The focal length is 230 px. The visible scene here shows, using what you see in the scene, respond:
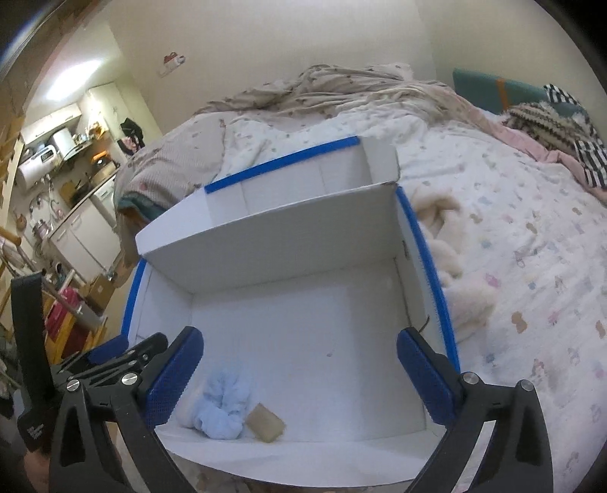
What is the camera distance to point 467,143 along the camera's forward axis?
1.753 feet

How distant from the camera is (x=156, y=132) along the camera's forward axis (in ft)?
8.92

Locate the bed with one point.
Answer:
(512, 227)

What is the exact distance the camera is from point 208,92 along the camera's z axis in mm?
1196

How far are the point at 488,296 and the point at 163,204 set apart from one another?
707 millimetres

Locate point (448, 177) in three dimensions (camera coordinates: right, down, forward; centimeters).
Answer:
(34.4, -20.1, 44.2)

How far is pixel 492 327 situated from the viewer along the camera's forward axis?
8.03 inches

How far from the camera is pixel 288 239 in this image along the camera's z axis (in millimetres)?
258

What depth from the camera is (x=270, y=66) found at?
3.619 feet

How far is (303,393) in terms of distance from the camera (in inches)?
9.21

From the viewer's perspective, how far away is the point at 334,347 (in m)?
0.25

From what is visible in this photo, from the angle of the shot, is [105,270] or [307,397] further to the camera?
[105,270]

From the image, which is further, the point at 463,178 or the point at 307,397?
the point at 463,178

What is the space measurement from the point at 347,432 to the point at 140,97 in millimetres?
4290

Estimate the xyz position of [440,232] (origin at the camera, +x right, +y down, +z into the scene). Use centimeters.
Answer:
(20.5, -4.6, 30.0)

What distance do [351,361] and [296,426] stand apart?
9.8 centimetres

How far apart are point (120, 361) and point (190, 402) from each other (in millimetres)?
150

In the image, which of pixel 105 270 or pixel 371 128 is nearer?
pixel 371 128
